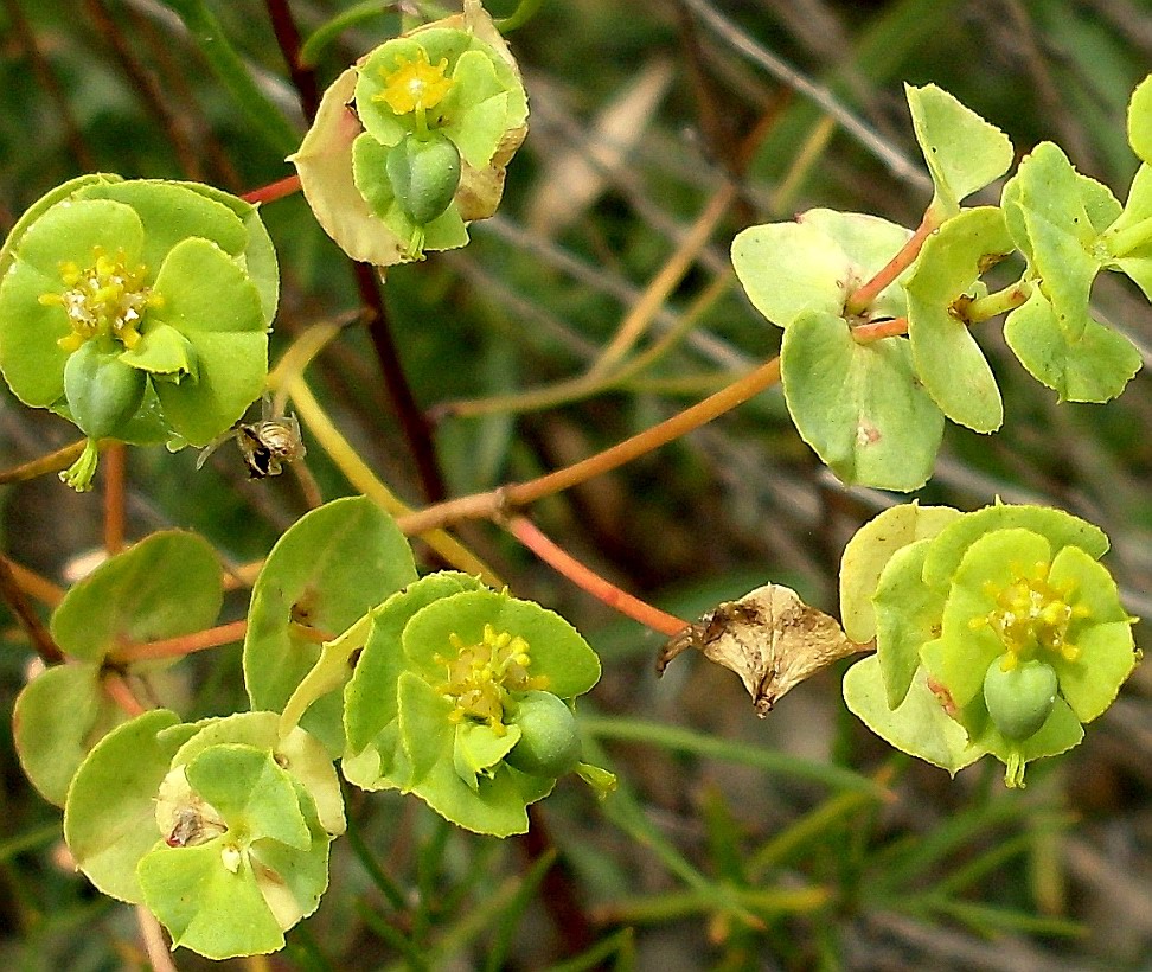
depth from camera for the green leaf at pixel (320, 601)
Roughly 10.1 cm
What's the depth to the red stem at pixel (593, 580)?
Roughly 10.0 cm
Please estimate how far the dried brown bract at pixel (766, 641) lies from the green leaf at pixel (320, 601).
Roughly 2.1 cm
